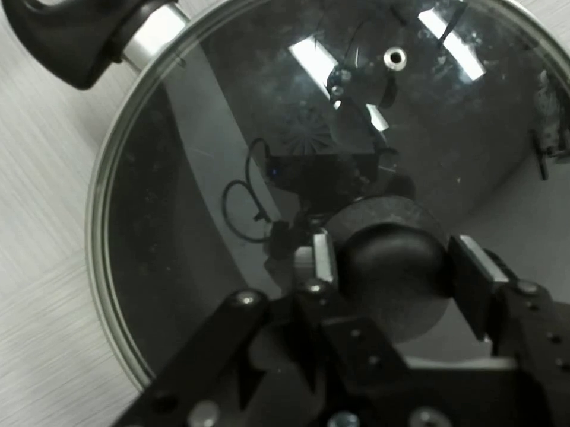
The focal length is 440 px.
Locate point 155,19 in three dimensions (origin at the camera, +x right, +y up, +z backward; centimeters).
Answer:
(-5.5, 8.3, -19.1)

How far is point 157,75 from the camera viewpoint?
0.630 ft

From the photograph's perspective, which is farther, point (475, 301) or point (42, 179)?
point (42, 179)

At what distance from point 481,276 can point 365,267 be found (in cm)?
3.8

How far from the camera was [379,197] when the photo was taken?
173 millimetres

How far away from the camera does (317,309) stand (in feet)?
0.374

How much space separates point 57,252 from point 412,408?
0.974 ft

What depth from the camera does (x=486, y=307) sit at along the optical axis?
0.132 m

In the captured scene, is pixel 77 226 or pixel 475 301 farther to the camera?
pixel 77 226

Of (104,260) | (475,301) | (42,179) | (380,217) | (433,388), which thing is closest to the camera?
(433,388)

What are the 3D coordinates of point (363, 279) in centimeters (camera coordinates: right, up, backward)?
(2.7, -2.3, -15.1)

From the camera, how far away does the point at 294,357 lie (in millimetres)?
120

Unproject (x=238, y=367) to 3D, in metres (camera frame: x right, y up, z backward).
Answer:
(-0.010, -0.035, -0.099)

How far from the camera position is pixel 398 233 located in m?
0.152

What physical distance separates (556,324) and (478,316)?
39 mm

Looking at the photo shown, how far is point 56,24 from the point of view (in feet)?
0.599

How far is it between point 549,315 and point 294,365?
6.7 centimetres

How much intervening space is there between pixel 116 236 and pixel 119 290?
0.081 ft

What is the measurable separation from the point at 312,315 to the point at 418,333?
0.206ft

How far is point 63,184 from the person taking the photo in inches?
11.86

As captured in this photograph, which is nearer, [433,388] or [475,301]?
[433,388]

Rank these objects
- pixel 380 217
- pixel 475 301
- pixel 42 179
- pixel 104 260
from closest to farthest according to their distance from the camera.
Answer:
pixel 475 301, pixel 380 217, pixel 104 260, pixel 42 179

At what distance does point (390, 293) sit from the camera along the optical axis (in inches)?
5.95
